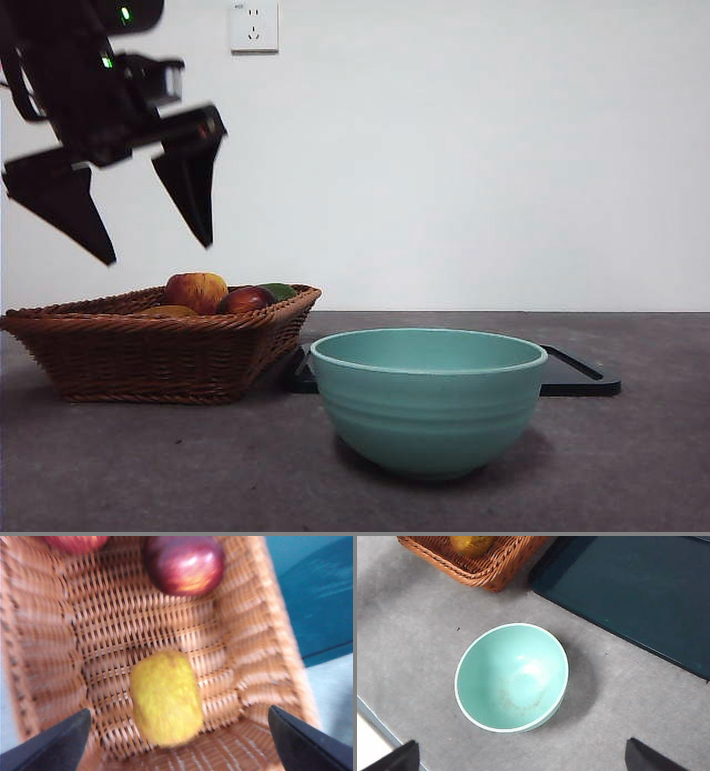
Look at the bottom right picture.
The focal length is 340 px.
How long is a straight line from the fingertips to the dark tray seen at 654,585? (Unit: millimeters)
338 millimeters
